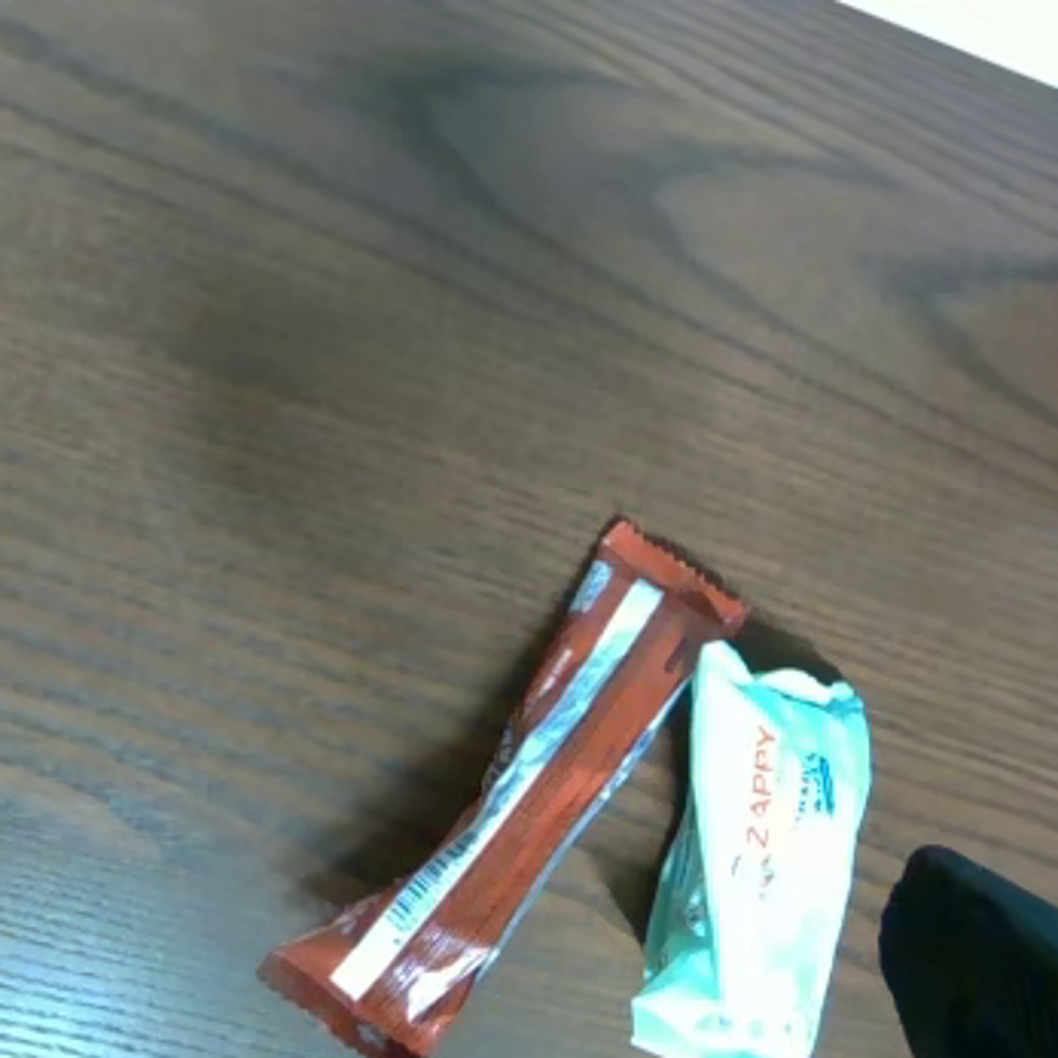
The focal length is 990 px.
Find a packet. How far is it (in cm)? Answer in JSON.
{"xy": [745, 928], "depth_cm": 26.3}
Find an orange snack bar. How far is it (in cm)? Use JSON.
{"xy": [379, 974], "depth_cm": 25.3}
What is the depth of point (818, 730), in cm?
28.9
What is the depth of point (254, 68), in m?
0.321
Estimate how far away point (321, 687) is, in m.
0.298
